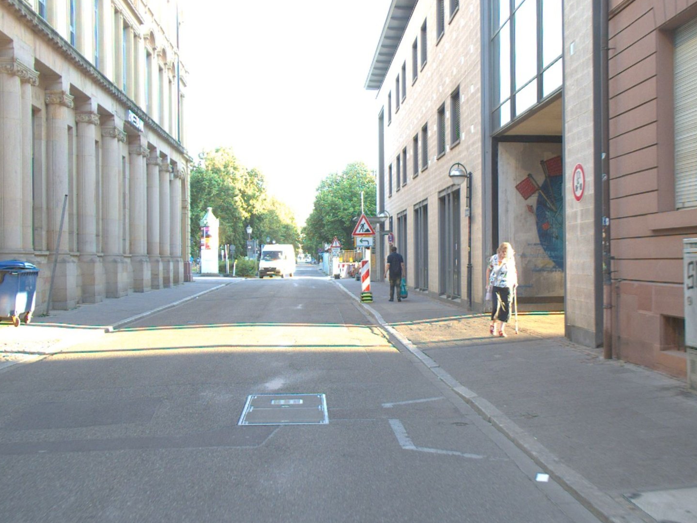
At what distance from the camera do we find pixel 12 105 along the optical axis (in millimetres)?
19112

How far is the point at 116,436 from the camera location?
7154 mm

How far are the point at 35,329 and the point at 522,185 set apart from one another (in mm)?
11760

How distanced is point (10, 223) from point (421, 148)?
15.6 m

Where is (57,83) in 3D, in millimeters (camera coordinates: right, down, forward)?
(-8304, -4851, 22663)

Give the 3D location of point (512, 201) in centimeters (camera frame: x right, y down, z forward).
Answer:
(408, -143, 1923)

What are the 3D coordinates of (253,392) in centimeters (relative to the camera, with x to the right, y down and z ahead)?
(-109, 144, 906)

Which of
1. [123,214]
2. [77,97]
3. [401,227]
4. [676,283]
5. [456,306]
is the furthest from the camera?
[401,227]

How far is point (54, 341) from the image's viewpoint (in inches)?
602

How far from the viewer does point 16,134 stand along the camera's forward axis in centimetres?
1915

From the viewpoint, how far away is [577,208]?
1255cm

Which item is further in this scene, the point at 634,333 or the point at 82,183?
the point at 82,183

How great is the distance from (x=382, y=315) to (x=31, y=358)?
382 inches

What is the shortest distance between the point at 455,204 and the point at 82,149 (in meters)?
12.2

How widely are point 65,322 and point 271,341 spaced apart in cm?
683

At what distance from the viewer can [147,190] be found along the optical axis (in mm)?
34281

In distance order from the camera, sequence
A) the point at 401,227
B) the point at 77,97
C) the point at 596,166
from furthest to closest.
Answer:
the point at 401,227 → the point at 77,97 → the point at 596,166

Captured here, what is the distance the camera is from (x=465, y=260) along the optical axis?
21598 mm

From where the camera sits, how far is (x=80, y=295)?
2523 centimetres

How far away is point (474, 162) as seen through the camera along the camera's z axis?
2032 centimetres

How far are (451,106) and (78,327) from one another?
1222 centimetres

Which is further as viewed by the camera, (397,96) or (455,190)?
(397,96)

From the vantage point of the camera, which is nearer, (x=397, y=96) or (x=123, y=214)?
(x=123, y=214)
